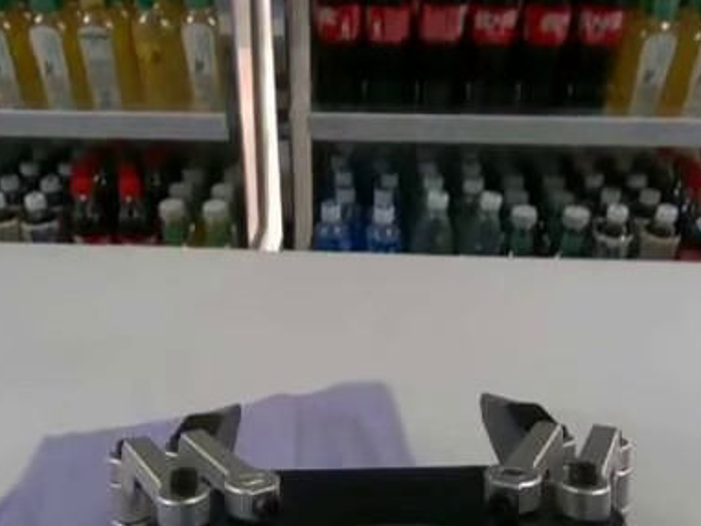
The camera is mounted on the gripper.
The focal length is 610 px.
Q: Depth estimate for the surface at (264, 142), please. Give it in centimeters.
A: 78.3 cm
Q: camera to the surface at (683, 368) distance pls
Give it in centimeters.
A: 29.5 cm
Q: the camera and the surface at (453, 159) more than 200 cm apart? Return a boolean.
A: false
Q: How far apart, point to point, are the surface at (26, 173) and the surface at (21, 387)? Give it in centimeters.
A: 91.1 cm
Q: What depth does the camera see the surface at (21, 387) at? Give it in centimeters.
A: 27.8 cm
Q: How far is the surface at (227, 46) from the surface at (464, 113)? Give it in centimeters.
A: 33.7 cm
